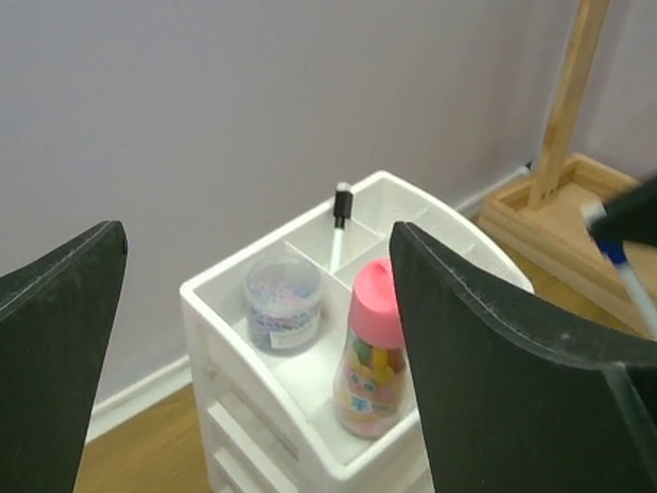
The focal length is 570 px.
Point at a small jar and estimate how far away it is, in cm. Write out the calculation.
Pixel: (282, 283)
Opposite edges: (283, 254), (283, 353)
Apparent span = 353 − 254 = 99 px
Real span ≈ 7.4 cm
Depth = focal length × real span / apparent span = 570 × 7.4 / 99 = 42.6 cm
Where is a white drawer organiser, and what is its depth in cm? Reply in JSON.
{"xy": [253, 428], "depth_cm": 44.9}
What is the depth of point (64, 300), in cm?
10.9
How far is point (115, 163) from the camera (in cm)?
51.9
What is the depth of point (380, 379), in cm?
34.4
